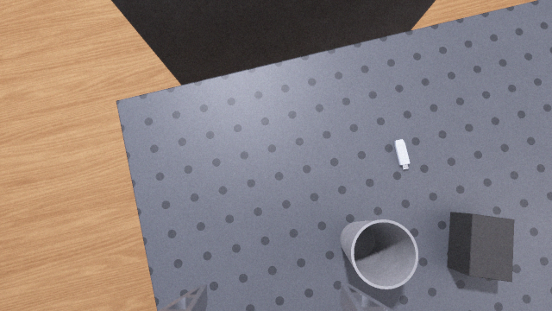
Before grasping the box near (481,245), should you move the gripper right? Yes
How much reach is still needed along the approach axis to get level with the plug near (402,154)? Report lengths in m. It's 0.321 m.
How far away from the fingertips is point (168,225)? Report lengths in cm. It's 34.6 cm.
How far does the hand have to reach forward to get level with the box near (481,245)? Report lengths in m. 0.247 m or so.
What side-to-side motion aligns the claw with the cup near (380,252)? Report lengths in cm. Estimate: 14.2 cm to the right.
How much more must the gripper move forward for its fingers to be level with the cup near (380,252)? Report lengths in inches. Estimated 10.5 in.
